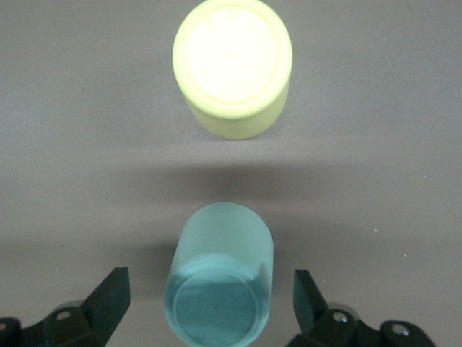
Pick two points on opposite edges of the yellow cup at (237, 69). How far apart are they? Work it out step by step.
Actual size: about 5.5 cm
Endpoints: (173, 69), (291, 69)
Size in the image = 291 - 173 = 118 px
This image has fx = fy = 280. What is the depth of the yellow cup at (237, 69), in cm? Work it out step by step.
Distance from the camera = focal length * actual size / size in the image = 280 * 5.5 / 118 = 13.1 cm
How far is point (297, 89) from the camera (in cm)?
20.7
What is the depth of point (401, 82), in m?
0.204
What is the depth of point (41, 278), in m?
0.234
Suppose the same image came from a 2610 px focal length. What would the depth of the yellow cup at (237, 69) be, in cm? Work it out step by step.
Distance from the camera = focal length * actual size / size in the image = 2610 * 5.5 / 118 = 121.7 cm
